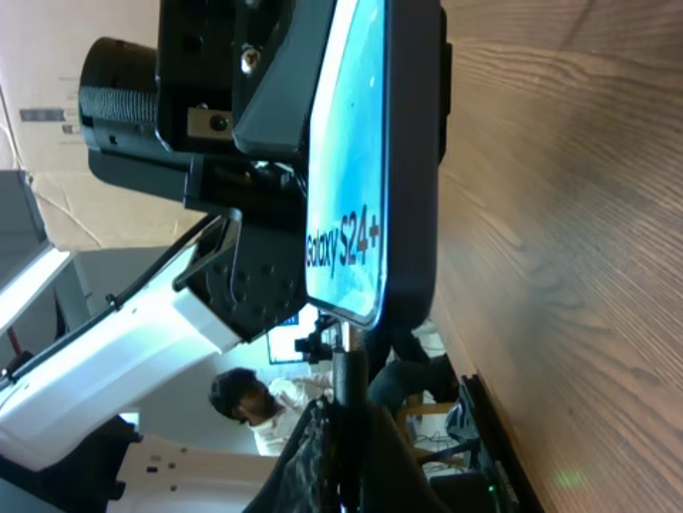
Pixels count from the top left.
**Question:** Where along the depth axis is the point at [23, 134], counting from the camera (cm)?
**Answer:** 72.8 cm.

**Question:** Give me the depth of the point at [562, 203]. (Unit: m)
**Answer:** 0.330 m.

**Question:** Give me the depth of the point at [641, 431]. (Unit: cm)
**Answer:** 26.1 cm.

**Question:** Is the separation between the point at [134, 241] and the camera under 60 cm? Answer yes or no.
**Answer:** No.

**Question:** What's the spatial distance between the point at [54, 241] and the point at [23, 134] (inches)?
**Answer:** 6.9 in.

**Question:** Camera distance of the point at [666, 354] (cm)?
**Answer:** 23.9 cm.

